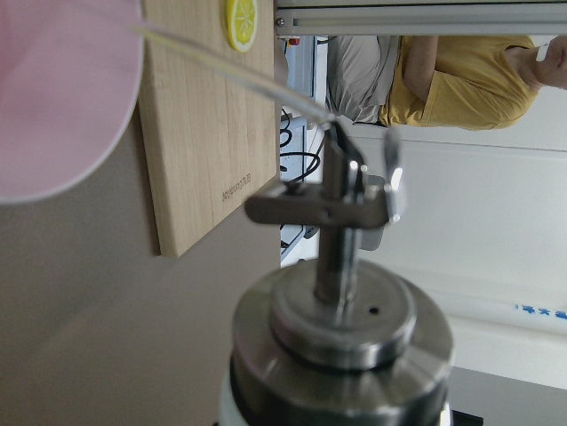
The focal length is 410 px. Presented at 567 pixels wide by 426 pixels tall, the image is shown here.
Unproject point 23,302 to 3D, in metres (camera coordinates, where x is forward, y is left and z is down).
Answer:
(0.230, 0.146, 0.050)

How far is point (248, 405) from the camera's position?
0.17m

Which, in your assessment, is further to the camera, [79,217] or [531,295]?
[531,295]

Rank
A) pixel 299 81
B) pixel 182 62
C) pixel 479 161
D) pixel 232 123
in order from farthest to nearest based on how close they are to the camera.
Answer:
pixel 479 161 > pixel 299 81 > pixel 232 123 > pixel 182 62

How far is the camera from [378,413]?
14.5 centimetres

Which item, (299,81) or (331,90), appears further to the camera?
(331,90)

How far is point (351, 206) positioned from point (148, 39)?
0.20 metres

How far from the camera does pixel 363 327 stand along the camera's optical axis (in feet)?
0.52

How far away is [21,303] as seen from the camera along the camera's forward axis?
0.753 ft

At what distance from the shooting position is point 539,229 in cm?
231.3

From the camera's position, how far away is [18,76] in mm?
126

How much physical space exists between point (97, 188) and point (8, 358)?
0.11m

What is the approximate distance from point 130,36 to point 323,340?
12.0 centimetres

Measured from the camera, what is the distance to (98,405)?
0.979ft

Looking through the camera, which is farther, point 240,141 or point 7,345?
point 240,141

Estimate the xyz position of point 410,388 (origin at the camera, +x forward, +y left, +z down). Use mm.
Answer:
(153, -47, 65)

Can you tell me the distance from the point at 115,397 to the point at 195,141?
212mm

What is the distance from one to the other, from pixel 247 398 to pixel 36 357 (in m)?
0.15

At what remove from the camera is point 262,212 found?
0.581 ft

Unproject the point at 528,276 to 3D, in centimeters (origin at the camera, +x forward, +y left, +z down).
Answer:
(242.5, -144.9, 37.4)

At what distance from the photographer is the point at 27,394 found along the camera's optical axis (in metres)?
0.24

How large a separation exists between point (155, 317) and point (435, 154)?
228.3 centimetres

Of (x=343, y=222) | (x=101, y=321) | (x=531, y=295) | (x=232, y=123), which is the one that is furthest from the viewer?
(x=531, y=295)
